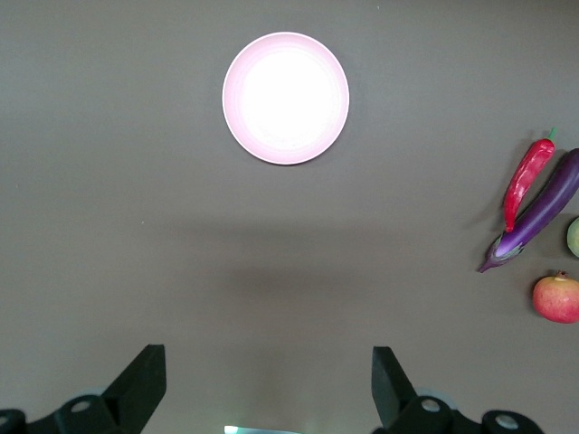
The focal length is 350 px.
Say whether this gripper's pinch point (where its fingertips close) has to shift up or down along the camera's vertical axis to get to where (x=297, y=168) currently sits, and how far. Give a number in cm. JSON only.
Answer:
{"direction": "up", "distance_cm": 15.0}

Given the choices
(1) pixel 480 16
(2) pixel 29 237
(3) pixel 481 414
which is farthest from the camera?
(3) pixel 481 414

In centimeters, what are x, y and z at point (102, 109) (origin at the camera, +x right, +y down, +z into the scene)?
(-31.2, -18.3, 57.2)

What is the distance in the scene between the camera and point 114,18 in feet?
1.782

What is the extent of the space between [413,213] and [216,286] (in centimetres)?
36.9

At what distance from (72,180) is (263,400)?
1.746 feet

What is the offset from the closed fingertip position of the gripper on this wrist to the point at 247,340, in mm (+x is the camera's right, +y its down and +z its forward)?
(-73, 160, 486)

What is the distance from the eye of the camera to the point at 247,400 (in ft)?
2.222

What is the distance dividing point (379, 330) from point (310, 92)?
0.434m

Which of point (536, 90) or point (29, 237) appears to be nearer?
point (536, 90)

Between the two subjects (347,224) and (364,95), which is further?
(347,224)

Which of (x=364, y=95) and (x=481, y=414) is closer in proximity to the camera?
(x=364, y=95)

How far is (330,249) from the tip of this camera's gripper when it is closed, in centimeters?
45.6

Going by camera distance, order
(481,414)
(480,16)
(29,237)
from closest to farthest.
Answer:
(480,16), (29,237), (481,414)

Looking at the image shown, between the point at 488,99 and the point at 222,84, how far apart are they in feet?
1.406

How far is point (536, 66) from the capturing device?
0.549 meters

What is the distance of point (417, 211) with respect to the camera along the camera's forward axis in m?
0.598

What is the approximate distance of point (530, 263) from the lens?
0.614 metres

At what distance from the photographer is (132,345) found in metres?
0.657

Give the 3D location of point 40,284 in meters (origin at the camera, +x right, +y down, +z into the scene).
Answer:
(-0.461, 0.116, 0.635)

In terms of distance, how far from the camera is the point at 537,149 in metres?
0.558

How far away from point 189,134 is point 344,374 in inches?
20.39

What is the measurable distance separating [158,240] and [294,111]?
322 millimetres

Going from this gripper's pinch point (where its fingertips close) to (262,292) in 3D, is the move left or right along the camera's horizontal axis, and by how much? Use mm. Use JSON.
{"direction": "left", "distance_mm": 43}

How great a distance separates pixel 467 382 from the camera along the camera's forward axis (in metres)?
0.662

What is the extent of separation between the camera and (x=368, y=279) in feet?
2.046

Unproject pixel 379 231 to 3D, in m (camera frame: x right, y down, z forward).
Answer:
(0.151, 0.017, 0.605)
